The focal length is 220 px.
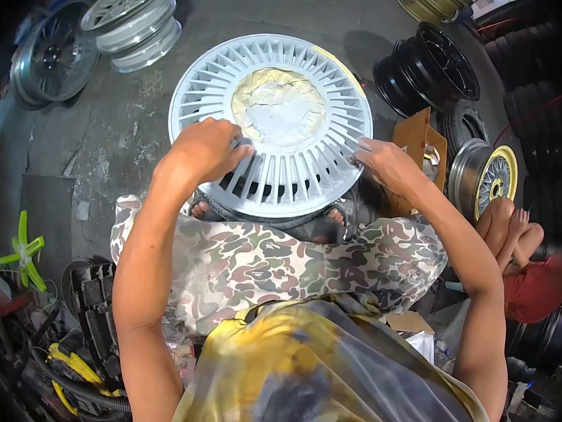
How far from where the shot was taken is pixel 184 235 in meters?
0.307

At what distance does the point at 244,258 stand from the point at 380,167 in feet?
0.977

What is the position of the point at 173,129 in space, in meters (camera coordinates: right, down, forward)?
(-0.208, -0.159, 0.360)

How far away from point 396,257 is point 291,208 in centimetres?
24.9

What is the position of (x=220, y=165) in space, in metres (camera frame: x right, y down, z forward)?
(-0.066, -0.051, 0.230)

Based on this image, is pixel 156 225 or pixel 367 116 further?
pixel 367 116

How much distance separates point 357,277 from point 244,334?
25.4cm

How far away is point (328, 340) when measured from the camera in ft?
0.896

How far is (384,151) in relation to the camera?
308 millimetres

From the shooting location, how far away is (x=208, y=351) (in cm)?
29.8

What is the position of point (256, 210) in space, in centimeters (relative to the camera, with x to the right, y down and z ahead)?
(-4.4, -0.2, 39.3)

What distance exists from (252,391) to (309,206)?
0.327 m

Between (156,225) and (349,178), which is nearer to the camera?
(156,225)

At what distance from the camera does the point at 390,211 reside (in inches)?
30.82

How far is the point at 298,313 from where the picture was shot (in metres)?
0.365

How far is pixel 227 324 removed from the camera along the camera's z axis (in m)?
0.342

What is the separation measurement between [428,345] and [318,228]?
2.470 ft

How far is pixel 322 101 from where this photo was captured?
1.315 feet

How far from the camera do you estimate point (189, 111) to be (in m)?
0.388

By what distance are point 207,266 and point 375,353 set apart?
294 mm
